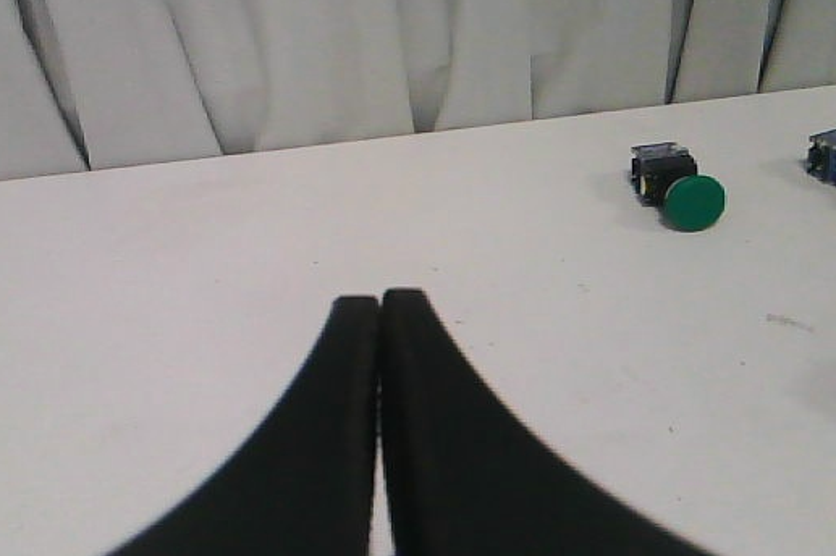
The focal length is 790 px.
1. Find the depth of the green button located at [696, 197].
About 505 mm from the camera.
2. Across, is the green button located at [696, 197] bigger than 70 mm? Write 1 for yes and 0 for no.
0
